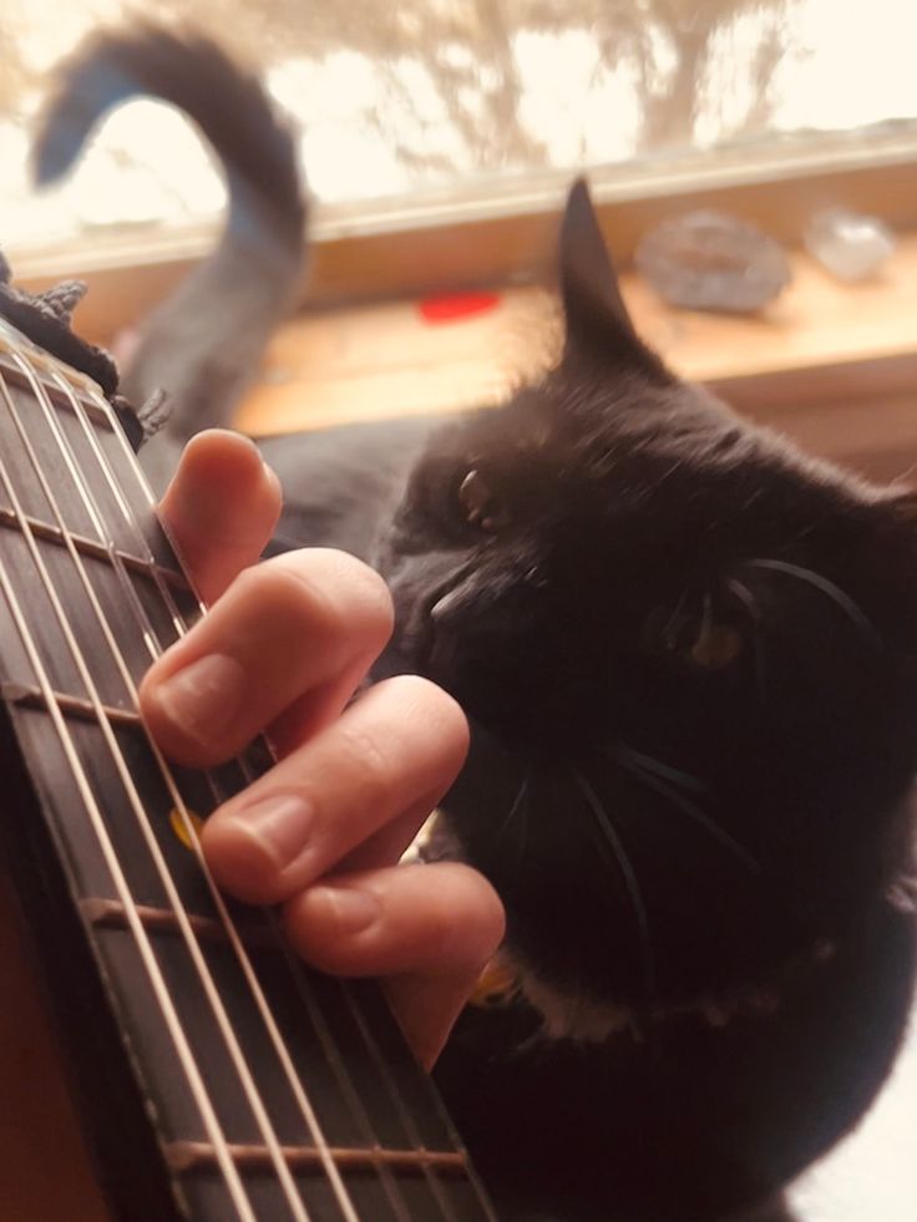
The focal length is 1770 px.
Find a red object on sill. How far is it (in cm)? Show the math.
Position in the image: (456, 307)
Opposite edges: (420, 313), (498, 299)
Size in the image = sqrt((498 - 420)^2 + (313 - 299)^2) = 79 px
True size ≈ 3.5 cm
Distance = focal length * true size / size in the image = 1770 * 3.5 / 79 = 78.4 cm
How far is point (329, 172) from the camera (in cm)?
78.7
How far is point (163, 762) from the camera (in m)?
0.398
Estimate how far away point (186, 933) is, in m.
0.376
